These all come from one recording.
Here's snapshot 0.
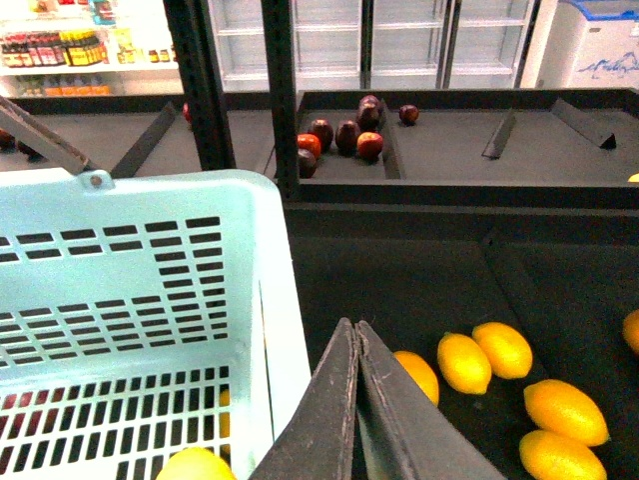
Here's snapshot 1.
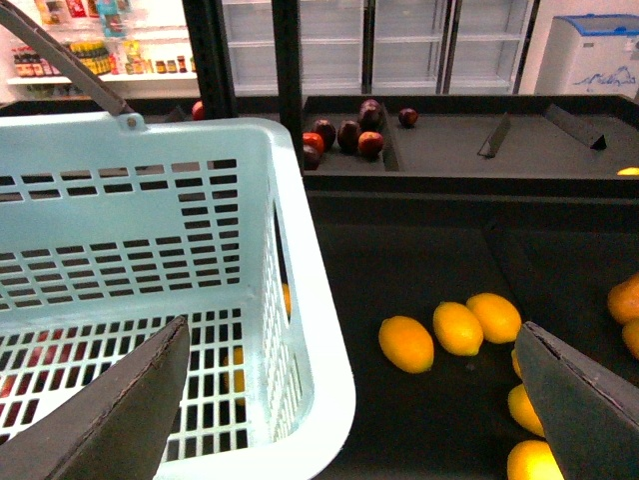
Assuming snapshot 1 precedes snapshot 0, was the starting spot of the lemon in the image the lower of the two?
No
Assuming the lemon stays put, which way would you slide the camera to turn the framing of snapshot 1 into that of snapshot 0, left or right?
Left
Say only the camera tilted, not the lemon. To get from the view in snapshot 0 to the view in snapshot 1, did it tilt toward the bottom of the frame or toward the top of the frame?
Toward the bottom of the frame
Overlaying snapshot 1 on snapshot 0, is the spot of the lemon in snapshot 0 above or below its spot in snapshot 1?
Below
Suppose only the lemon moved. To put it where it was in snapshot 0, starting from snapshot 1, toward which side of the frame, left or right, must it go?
Right
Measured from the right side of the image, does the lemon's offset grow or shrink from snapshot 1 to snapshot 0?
Shrink
